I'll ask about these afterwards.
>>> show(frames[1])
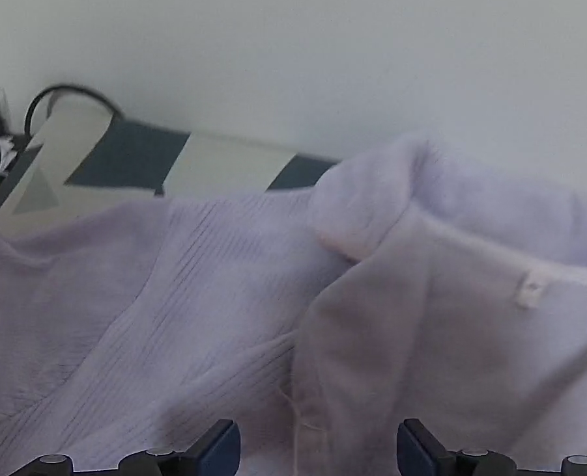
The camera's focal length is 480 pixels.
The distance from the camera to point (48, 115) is 446 millimeters.
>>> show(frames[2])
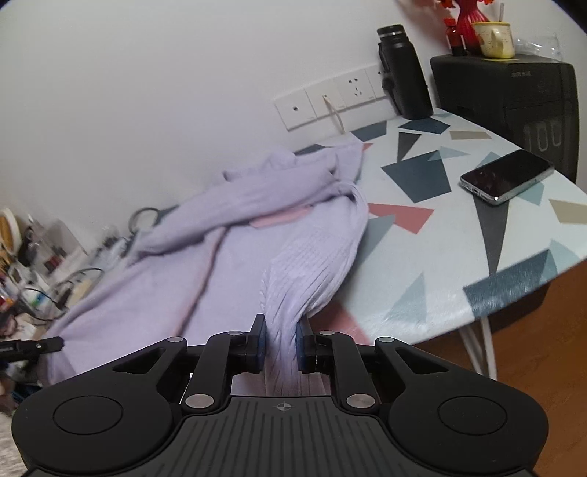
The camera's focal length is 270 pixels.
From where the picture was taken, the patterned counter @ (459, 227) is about 272 millimeters away.
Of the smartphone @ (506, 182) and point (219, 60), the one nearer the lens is the smartphone @ (506, 182).
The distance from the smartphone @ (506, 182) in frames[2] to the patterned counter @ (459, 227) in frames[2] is 111 millimeters.
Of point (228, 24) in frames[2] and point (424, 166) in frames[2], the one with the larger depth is point (228, 24) in frames[2].
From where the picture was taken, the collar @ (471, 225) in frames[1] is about 245 millimeters away.
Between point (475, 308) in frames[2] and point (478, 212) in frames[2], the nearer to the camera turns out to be point (475, 308) in frames[2].
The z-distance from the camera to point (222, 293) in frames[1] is 240 millimeters.
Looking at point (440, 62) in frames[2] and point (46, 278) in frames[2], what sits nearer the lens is point (440, 62) in frames[2].
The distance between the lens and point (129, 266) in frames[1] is 266 millimeters.
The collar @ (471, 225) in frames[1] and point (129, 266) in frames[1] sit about 188 millimeters from each other.
